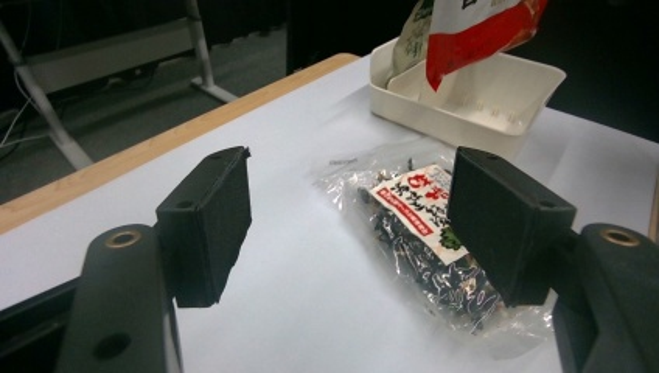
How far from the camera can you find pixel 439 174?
391mm

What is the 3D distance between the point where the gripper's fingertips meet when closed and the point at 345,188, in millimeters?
275

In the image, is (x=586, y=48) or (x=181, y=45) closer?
(x=586, y=48)

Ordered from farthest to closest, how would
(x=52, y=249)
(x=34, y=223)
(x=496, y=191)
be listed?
1. (x=34, y=223)
2. (x=52, y=249)
3. (x=496, y=191)

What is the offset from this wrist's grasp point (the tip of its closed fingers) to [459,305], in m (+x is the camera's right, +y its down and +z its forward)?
(0.100, 0.100, 0.164)

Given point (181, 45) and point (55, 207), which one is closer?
point (55, 207)

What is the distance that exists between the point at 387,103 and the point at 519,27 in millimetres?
185

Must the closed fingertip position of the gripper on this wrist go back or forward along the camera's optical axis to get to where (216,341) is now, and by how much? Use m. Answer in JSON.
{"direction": "forward", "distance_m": 0.153}

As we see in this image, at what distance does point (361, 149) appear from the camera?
45.6cm

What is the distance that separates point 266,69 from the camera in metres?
2.216

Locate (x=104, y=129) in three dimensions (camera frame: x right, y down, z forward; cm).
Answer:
(-108.9, -27.7, 162.4)

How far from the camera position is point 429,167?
1.315 ft

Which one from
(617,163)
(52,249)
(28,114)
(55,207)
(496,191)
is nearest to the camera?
(496,191)

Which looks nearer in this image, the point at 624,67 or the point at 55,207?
the point at 55,207

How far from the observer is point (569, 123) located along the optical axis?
53.0cm

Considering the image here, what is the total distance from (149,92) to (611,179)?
2.104 metres

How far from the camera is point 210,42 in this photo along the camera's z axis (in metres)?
2.365

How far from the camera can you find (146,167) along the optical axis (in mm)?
413

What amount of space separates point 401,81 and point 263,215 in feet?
0.967

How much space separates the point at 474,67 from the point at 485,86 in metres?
0.033

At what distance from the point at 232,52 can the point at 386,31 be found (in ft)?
5.028

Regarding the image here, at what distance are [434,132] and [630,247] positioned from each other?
16.59 inches

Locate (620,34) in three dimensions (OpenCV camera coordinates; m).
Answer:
(0.523, -0.273, 0.601)

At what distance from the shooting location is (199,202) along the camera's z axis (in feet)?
0.244

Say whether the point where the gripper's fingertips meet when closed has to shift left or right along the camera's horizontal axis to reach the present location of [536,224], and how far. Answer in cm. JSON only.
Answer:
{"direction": "right", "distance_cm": 4.1}

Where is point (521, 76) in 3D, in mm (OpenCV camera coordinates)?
(276, -158, 481)

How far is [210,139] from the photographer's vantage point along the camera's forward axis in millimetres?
462
